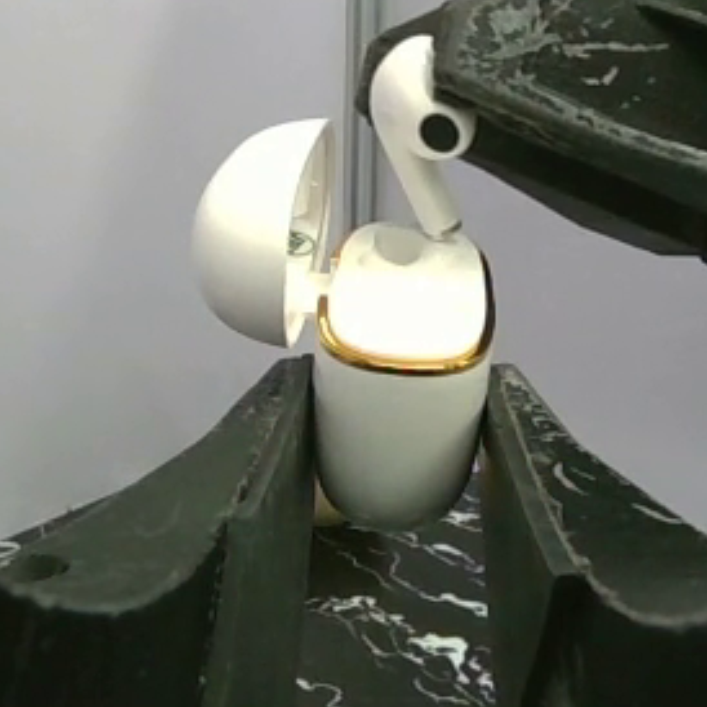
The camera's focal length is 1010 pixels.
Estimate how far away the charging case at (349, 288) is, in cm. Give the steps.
True span ≈ 5.2 cm
Edges: (257, 136), (466, 480)
Apparent span = √((466 − 257)² + (480 − 136)²) = 403 px
Depth = focal length × true span ÷ apparent span = 1010 × 5.2 ÷ 403 = 13.0 cm
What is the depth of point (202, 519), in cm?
8.7
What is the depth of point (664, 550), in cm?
8.0
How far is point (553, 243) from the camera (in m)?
0.948
